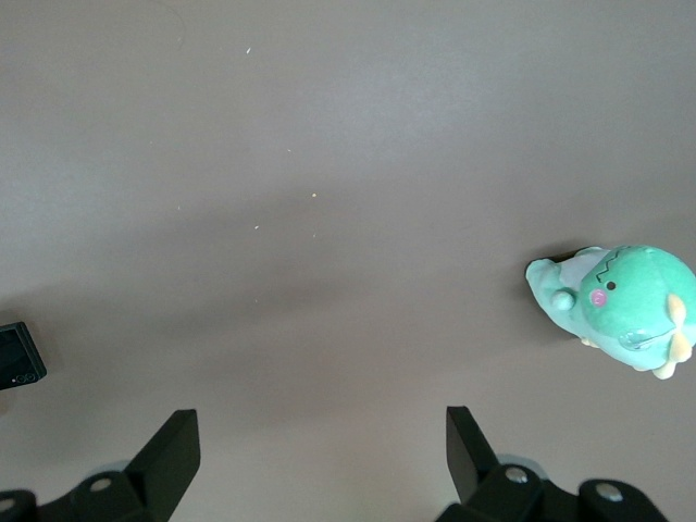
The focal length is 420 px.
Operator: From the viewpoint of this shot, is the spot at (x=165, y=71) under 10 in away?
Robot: no
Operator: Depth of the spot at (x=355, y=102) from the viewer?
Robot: ~19.4 in
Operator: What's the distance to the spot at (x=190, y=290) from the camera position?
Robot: ~21.6 in
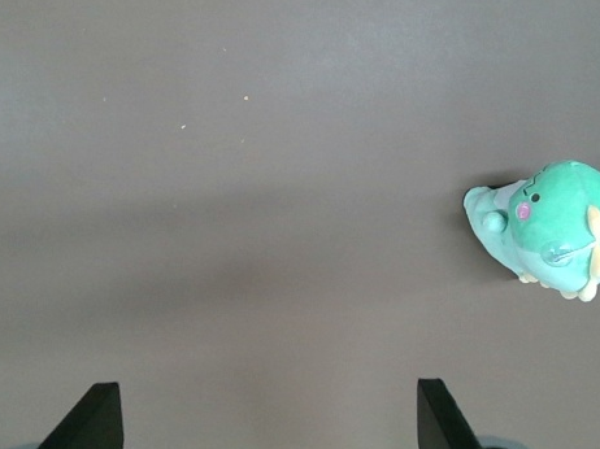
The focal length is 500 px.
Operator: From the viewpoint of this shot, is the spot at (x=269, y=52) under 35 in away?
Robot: yes
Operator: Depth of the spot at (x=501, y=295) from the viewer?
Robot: ~25.4 in
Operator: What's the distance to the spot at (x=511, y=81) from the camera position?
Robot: ~23.0 in
